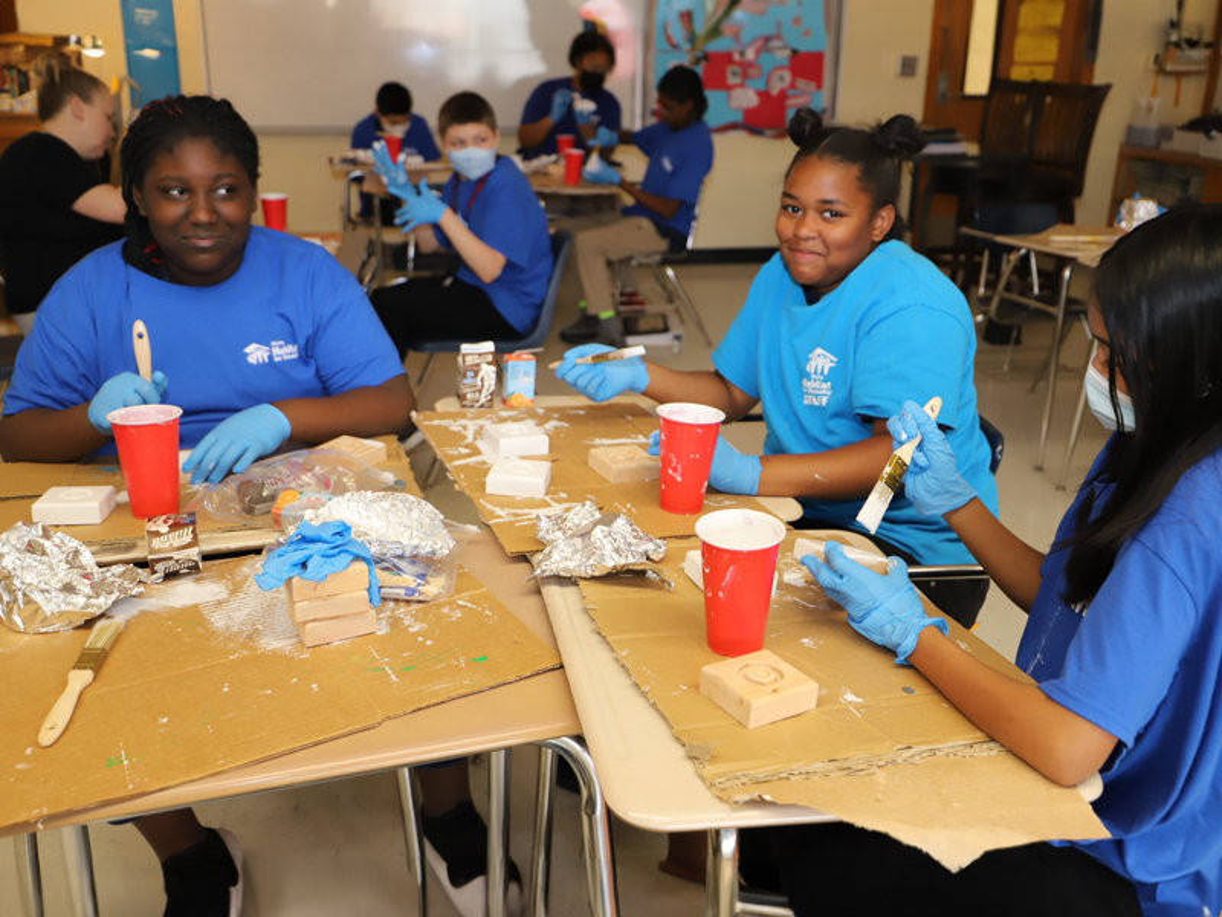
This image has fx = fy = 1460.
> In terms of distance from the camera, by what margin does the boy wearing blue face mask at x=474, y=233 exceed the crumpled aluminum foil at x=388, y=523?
Looks like 1.94 m.
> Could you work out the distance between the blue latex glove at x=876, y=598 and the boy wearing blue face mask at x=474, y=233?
About 2.24 m apart.
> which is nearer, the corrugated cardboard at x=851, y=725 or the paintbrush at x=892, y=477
The closer one is the corrugated cardboard.
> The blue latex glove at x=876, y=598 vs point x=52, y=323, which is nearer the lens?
The blue latex glove at x=876, y=598, it seems.
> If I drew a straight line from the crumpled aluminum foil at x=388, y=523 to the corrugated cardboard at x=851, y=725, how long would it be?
I get 0.50 m.
